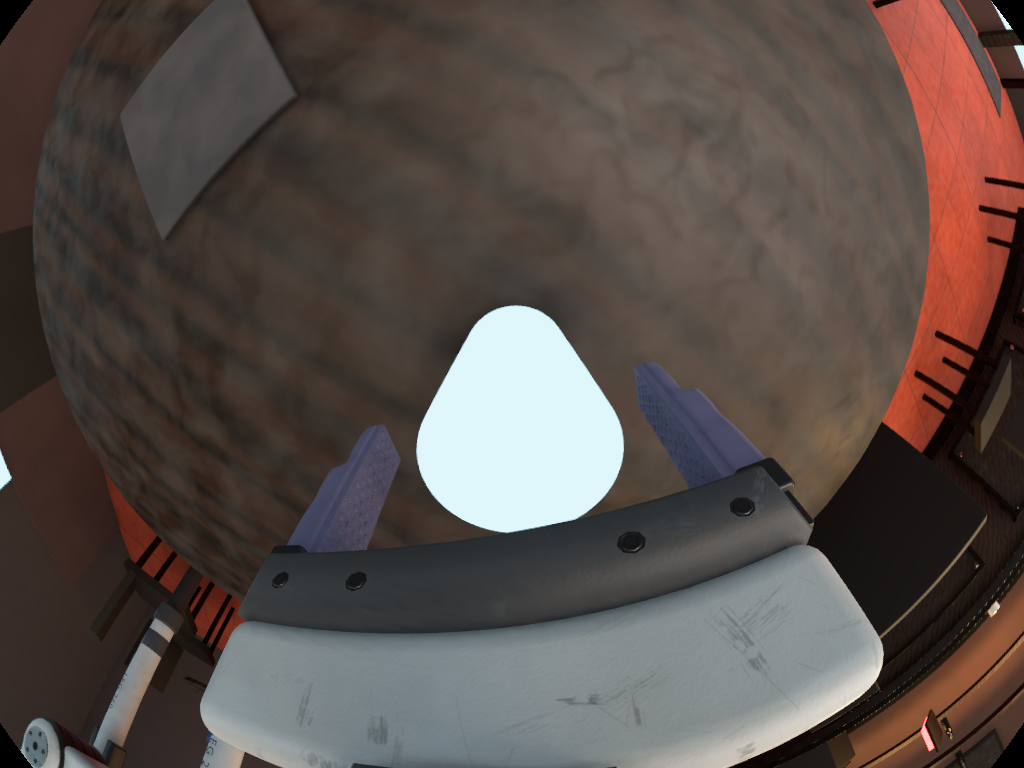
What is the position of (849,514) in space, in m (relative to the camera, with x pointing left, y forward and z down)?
(-0.551, 0.398, 0.213)

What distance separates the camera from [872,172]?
14.5 cm

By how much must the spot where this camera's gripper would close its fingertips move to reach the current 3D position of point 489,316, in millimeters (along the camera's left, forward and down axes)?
(11, 30, -47)

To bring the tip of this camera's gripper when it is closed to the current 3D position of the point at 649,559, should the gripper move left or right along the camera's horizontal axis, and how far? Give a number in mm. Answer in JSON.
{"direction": "right", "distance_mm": 22}

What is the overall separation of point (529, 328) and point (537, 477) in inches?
2.42

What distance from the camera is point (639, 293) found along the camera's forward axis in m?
0.191

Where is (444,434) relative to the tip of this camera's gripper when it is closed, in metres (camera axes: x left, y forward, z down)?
(0.026, -0.011, 0.006)

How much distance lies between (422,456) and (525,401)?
10.2 cm

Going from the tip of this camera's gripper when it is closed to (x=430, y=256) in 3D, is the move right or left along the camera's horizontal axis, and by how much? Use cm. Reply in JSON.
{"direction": "left", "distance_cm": 4.2}

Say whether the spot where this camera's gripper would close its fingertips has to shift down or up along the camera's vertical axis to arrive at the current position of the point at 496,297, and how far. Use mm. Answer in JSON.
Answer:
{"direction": "up", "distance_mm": 59}

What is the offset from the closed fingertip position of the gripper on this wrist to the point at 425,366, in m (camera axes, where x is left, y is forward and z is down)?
(0.049, 0.056, -0.024)

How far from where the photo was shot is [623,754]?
0.025m

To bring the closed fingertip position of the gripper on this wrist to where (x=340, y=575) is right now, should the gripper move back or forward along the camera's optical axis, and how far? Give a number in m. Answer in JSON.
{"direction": "back", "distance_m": 0.092}

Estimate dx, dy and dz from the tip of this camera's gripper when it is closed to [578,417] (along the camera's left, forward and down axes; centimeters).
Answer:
(-3.0, 0.8, 0.1)

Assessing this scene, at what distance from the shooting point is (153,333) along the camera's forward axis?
0.633ft

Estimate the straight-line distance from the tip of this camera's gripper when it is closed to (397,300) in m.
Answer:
0.094

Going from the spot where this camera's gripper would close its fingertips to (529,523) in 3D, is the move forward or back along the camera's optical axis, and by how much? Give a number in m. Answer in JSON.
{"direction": "back", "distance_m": 0.023}

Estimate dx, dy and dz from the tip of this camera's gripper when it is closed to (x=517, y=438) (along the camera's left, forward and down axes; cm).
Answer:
(-0.3, 2.6, 1.3)

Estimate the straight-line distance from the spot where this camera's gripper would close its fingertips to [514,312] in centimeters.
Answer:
5.2

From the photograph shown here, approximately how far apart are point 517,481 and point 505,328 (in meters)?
0.063
